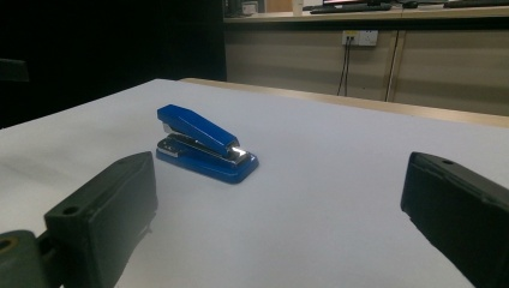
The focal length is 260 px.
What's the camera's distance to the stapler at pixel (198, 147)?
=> It's roughly 12.0 inches from the lens.
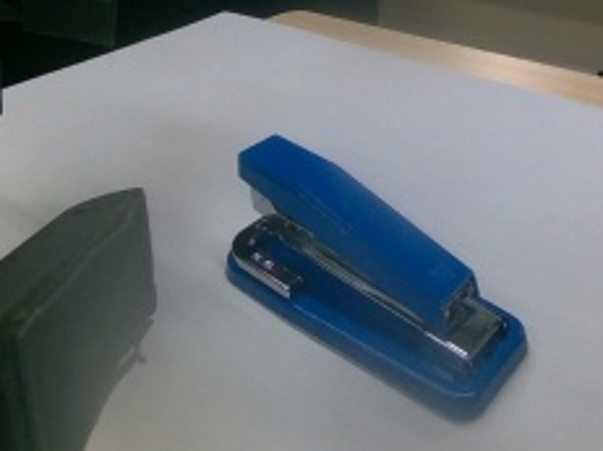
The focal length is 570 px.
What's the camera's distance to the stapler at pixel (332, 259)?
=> It's roughly 9.2 inches from the lens.
